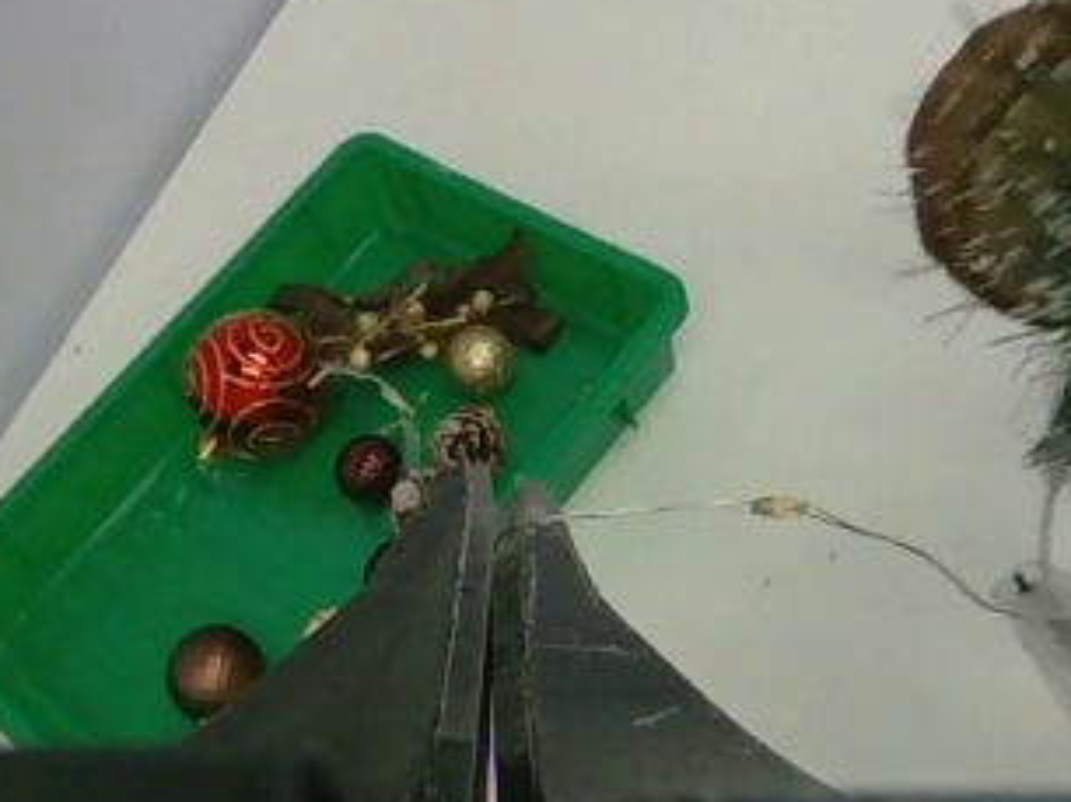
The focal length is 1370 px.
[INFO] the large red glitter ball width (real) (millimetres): 69
